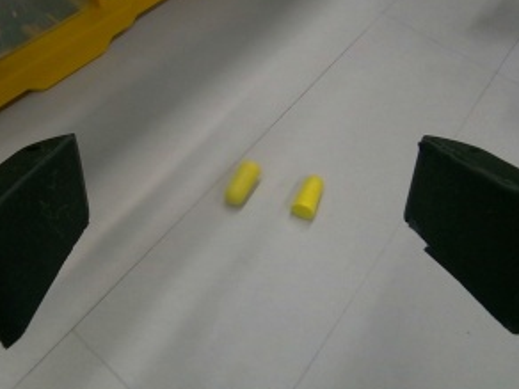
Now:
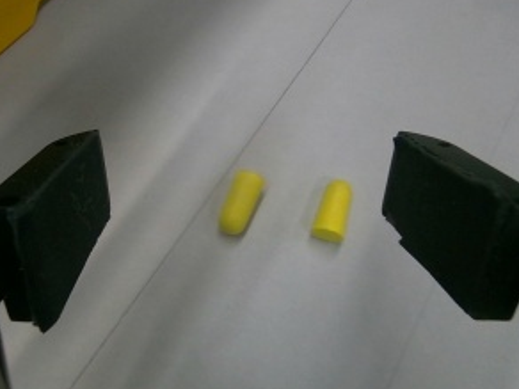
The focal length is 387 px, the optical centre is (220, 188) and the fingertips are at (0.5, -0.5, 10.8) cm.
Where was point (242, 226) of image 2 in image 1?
[242, 199]
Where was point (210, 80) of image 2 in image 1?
[228, 102]
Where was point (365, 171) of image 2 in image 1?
[335, 172]
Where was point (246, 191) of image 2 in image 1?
[247, 174]
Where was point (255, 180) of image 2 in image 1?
[254, 168]
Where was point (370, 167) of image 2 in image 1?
[339, 170]
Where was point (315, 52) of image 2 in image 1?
[308, 90]
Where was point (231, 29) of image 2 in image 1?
[248, 68]
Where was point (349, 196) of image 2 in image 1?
[321, 186]
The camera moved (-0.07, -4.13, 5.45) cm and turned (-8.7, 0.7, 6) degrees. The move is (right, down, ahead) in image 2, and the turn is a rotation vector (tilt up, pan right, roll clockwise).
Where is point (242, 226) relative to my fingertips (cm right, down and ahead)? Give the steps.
Match in image 1: (242, 199)
Lens distortion: small
With the camera's turn undone = (242, 199) rotated by (8.7, -0.7, -6) degrees = (235, 138)
Disparity in y = 138 - 226 = -88 px
Pixels from centre = 138 - 188 = -50 px
Depth = (focal length · move down - pixels from centre · move ahead) / disparity = (387 · (-4.13) - (-50) · 5.45) / (-88) = (-1598.31 - (-272.5)) / (-88) = -1325.81 / (-88) = 15.1 cm
Right of the camera = (x - centre x) · depth / focal length = (242 - 220) · 15.1 / 387 = 0.9 cm
Down from the camera = (y - centre y) · depth / focal length = (226 - 188) · 15.1 / 387 = 1.5 cm
Offset = (right, down, depth) - fingertips = (0.9, 1.5, 15.1) - (0.5, -0.5, 10.8) = (0.4, 2.0, 4.3) cm
If I closed now, would that point be between the fingertips? no
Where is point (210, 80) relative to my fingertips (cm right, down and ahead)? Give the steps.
Match in image 1: (228, 102)
Lens distortion: small
With the camera's turn undone = (228, 102) rotated by (8.7, -0.7, -6) degrees = (211, 38)
Disparity in y = 38 - 80 = -42 px
Pixels from centre = 38 - 188 = -150 px
Depth = (focal length · move down - pixels from centre · move ahead) / disparity = (387 · (-4.13) - (-150) · 5.45) / (-42) = (-1598.31 - (-817.5)) / (-42) = -780.81 / (-42) = 18.6 cm
Right of the camera = (x - centre x) · depth / focal length = (210 - 220) · 18.6 / 387 = -0.5 cm
Down from the camera = (y - centre y) · depth / focal length = (80 - 188) · 18.6 / 387 = -5.2 cm
Offset = (right, down, depth) - fingertips = (-0.5, -5.2, 18.6) - (0.5, -0.5, 10.8) = (-1.0, -4.7, 7.8) cm
If I closed now, would that point be between the fingertips? no
